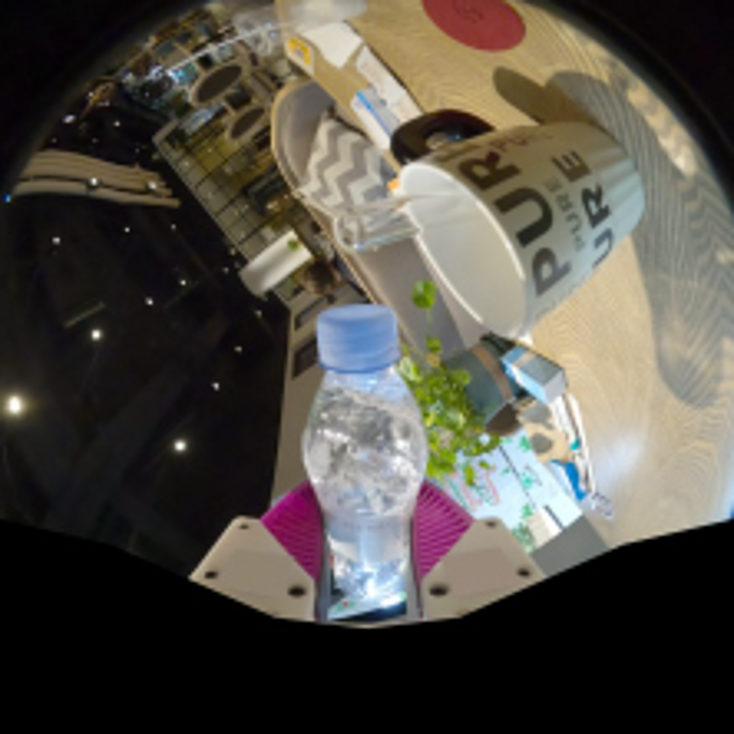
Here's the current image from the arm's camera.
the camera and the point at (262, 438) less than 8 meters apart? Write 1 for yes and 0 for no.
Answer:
1
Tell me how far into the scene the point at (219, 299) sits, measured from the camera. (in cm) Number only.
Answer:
439.8
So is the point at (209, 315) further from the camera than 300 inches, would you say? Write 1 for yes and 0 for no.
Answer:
0
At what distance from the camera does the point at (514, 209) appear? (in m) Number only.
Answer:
0.070
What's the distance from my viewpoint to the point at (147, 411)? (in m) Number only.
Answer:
2.211
